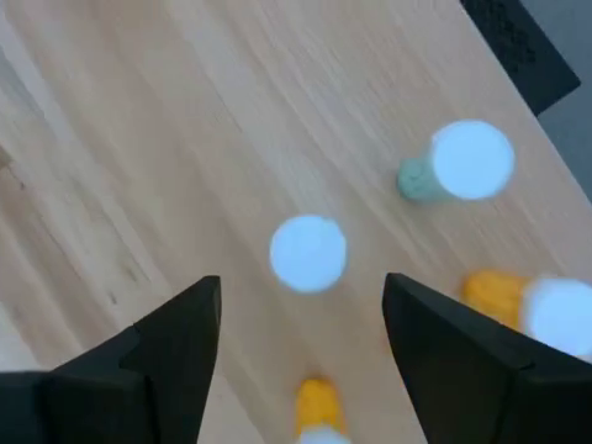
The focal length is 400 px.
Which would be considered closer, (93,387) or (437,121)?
(93,387)

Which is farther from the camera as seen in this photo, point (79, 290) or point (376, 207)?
point (79, 290)

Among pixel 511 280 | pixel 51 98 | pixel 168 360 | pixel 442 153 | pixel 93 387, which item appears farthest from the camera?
pixel 51 98

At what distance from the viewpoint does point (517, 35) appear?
610 millimetres

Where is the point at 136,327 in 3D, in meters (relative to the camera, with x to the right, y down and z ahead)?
(-0.029, 0.019, 0.070)

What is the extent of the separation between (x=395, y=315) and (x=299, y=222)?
5.0cm

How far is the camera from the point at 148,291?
345 millimetres

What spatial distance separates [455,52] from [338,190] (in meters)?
0.09

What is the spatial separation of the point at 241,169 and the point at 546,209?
0.15 m

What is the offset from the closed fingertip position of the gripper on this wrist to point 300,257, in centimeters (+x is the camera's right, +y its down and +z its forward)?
(-0.1, -0.7, 2.8)

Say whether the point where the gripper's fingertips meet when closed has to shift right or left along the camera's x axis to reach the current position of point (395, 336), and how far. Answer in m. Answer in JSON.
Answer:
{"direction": "right", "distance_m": 0.021}

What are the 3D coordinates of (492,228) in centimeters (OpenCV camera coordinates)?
(9.4, 0.3, 19.8)

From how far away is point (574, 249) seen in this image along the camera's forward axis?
19.7 cm

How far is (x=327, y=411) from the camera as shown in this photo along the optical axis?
0.17 metres

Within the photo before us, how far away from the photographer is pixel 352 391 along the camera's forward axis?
19.9 centimetres

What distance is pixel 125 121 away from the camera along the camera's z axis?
0.652ft

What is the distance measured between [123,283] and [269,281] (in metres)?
0.20

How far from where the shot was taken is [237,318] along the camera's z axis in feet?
0.65

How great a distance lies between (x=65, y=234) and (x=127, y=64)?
0.21m

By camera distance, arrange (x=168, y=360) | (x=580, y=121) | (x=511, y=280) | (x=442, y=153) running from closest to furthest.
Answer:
(x=168, y=360) < (x=442, y=153) < (x=511, y=280) < (x=580, y=121)

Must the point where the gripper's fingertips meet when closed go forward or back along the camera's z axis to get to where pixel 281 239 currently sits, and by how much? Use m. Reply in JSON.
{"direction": "forward", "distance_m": 0.028}

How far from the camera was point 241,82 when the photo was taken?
0.20 metres

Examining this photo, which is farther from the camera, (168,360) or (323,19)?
(323,19)

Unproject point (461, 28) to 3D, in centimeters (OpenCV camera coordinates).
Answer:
(8.0, -9.3, 19.8)

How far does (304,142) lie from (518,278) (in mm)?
118

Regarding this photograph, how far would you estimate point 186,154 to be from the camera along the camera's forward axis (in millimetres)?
199

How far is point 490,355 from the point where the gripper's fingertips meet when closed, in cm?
5.2
